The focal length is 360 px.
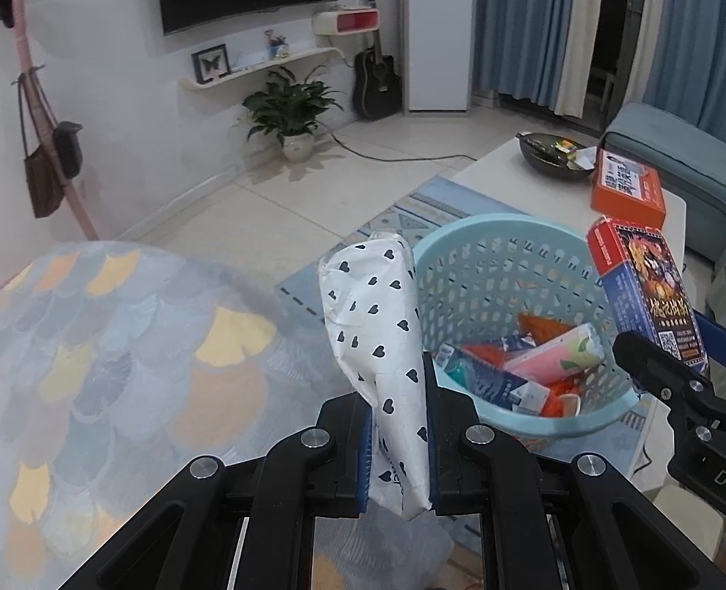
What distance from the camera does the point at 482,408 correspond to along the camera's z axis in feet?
0.764

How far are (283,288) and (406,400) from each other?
0.628 metres

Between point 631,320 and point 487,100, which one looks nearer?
point 631,320

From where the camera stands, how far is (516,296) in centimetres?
44.5

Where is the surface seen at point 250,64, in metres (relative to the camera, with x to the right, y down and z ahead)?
(-0.631, -1.202, 1.554)

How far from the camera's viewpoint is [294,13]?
1.544 meters

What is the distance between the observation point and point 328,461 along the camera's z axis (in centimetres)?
7.3

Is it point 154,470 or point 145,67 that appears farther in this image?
point 145,67

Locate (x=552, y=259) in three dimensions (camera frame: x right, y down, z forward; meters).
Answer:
(0.227, -0.042, 0.389)

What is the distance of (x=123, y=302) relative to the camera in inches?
8.67

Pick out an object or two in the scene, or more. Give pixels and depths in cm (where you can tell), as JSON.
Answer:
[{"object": "light blue basket", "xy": [481, 254], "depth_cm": 40.9}, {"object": "card box", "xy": [645, 295], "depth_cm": 13.0}, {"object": "scale-pattern cloth", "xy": [76, 370]}]

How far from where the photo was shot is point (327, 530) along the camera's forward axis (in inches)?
5.02

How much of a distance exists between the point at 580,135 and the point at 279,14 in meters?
2.190

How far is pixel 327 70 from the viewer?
1930mm

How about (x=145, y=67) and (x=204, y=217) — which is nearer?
(x=145, y=67)

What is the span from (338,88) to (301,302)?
1961mm

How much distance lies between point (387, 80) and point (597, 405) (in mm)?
2505

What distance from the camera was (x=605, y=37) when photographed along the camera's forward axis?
1.661 m
